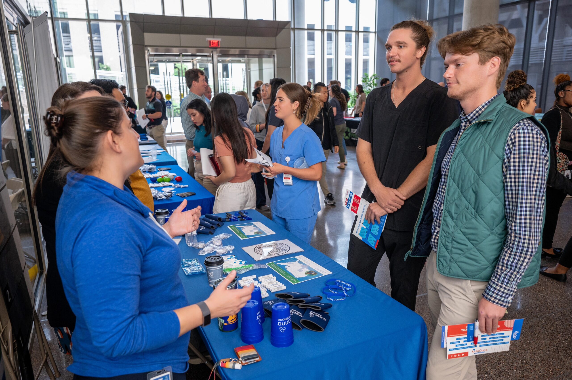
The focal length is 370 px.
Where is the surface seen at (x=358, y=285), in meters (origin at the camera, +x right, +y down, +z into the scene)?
(0.33, 0.43, 1.68)

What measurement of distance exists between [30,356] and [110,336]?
6.41 ft

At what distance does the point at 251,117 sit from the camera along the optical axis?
5.89m

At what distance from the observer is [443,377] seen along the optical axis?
1.46 meters

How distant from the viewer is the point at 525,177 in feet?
4.03

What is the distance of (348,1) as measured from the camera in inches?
571

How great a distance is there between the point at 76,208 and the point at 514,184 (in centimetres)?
135

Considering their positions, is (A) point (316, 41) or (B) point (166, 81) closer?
(B) point (166, 81)

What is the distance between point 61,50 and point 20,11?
29.9 feet

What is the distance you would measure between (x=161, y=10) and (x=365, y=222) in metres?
12.5

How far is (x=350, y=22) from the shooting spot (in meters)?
14.7

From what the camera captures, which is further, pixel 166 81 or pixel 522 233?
pixel 166 81

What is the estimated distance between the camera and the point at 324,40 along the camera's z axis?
47.3 feet

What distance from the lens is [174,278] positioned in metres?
1.11

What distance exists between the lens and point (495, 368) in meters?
2.11

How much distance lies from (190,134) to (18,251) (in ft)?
10.3

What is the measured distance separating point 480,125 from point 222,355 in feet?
4.01

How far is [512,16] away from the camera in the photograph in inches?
423

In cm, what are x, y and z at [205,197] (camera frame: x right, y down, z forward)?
(-71, 6, 325)

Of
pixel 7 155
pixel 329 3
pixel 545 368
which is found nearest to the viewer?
pixel 545 368

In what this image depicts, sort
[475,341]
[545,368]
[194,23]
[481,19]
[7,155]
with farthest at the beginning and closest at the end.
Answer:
[194,23], [481,19], [7,155], [545,368], [475,341]

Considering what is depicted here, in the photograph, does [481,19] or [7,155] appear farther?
[481,19]

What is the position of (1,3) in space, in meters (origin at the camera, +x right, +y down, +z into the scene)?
(-2.03, -1.33, 2.65)
